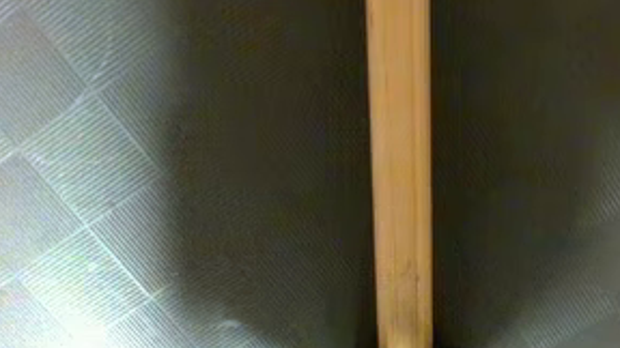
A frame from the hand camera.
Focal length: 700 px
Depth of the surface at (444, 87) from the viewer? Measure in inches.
around 3.3 inches
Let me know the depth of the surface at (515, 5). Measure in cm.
around 8.0 centimetres
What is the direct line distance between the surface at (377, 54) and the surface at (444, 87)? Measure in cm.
around 0.9 centimetres
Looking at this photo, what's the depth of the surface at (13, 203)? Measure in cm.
around 9.3 centimetres
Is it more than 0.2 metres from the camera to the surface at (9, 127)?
no
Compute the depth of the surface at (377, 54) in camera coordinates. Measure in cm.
around 8.2 centimetres
